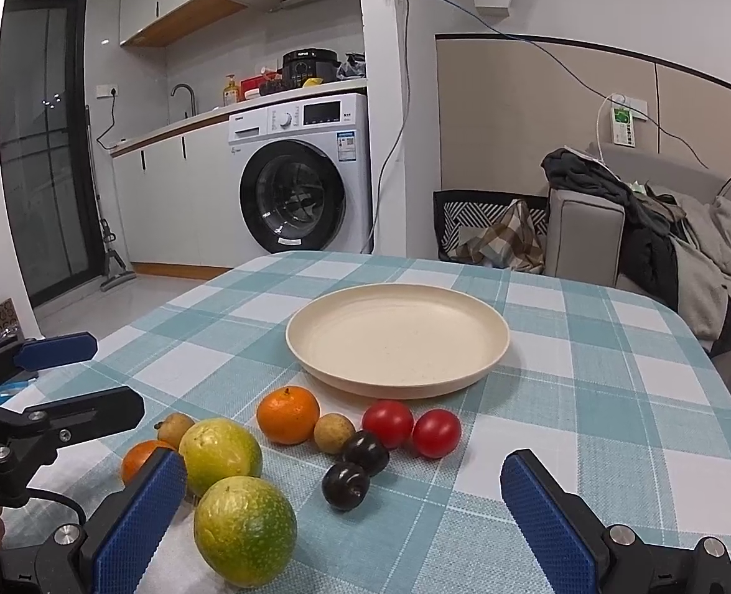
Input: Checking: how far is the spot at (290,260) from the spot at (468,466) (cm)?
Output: 48.5 cm
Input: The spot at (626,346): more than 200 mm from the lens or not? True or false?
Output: True
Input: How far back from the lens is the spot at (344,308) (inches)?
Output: 15.9 in
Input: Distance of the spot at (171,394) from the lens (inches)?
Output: 11.2 in
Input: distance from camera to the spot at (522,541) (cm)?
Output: 15.4 cm
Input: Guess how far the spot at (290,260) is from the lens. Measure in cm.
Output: 62.5 cm
